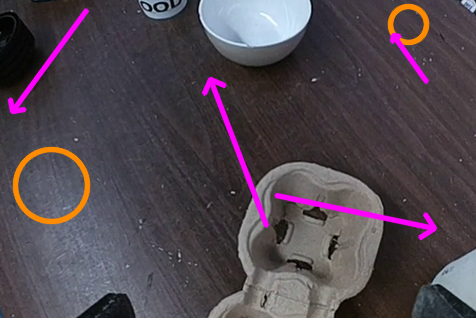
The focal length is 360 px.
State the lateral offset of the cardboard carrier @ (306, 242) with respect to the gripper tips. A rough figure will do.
Right by 3 cm.
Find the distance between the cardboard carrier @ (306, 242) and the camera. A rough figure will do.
30 cm.
